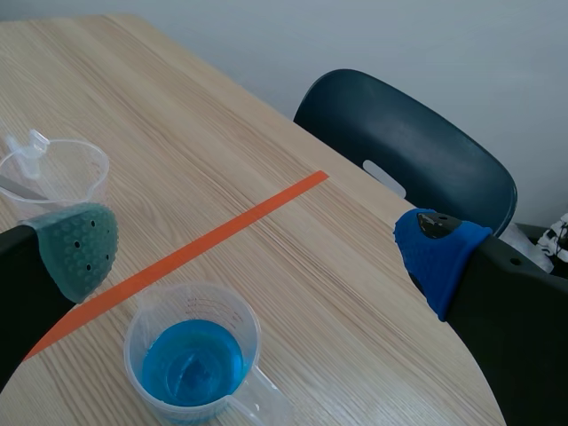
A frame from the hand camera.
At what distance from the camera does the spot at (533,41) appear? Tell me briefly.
104.5cm from the camera.
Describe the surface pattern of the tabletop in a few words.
Light wood grain with fine streaks
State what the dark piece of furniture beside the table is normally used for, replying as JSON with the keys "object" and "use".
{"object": "chair", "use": "sitting"}
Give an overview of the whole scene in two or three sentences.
A light wooden table holds two clear plastic cups, one of them containing blue liquid, with a strip of orange tape running across the surface. A dark chair stands at the far side of the table against a pale wall. Two dark gripper fingers with teal and blue coverings on their tips reach in from the left and right.
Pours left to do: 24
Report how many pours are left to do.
There are 24 pours left to do.
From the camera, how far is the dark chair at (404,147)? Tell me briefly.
About 62.3cm from the camera.
